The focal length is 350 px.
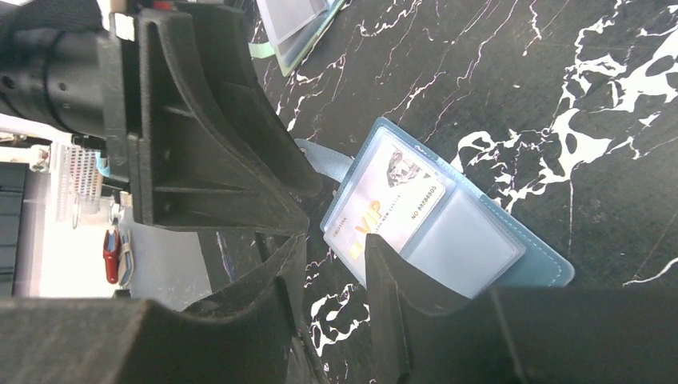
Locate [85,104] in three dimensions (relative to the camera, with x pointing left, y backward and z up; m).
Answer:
(0.122, -0.164, 0.044)

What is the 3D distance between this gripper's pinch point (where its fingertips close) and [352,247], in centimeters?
9.9

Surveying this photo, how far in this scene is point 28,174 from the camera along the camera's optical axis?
2.261 meters

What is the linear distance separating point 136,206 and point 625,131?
0.232 meters

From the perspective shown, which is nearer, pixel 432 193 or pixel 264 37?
pixel 432 193

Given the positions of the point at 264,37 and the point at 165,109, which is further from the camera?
the point at 264,37

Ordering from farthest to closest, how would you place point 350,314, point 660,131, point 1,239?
1. point 1,239
2. point 350,314
3. point 660,131

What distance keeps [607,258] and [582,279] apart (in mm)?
14

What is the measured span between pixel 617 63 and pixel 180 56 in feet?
0.630

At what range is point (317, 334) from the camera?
29.3cm

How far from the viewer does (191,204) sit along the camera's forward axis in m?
0.185

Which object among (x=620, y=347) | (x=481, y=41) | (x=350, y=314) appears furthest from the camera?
(x=350, y=314)

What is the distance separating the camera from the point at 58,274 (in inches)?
74.01

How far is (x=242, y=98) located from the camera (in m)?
0.199

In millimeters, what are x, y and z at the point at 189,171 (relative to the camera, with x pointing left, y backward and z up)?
(77, -176, 12)

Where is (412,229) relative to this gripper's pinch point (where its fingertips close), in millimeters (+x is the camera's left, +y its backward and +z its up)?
(-47, -65, -2)

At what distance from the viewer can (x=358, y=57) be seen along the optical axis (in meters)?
0.282

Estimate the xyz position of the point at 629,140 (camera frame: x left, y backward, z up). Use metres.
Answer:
(-0.128, -0.151, 0.024)

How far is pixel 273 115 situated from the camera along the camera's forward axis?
0.692ft

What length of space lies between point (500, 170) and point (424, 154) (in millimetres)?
47

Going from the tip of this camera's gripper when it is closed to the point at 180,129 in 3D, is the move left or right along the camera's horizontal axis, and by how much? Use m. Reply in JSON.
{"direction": "left", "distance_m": 0.074}

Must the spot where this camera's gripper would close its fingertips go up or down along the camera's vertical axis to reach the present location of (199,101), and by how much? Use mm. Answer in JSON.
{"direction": "up", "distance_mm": 60}

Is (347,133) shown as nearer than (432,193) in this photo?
No

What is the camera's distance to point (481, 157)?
20.0cm

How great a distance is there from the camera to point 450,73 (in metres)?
0.219

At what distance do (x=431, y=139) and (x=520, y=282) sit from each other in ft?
0.344

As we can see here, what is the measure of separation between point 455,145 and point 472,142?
0.011 meters
